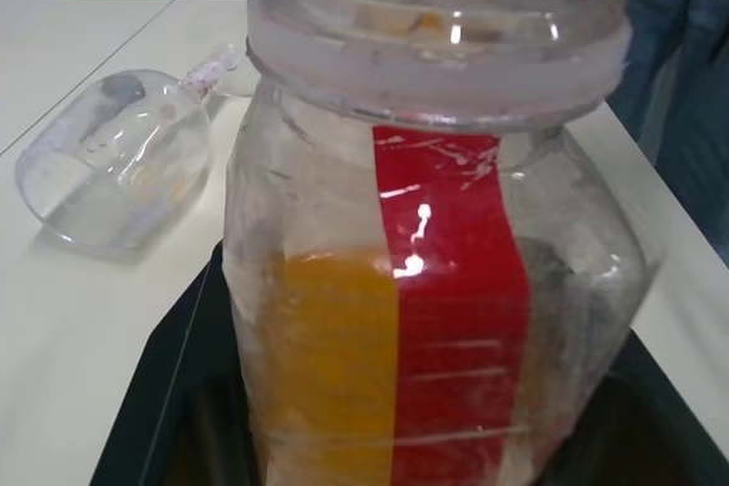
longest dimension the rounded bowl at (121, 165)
about 14.1 centimeters
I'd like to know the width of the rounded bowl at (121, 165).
about 7.9 centimeters
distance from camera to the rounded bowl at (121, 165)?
about 24.6 centimeters
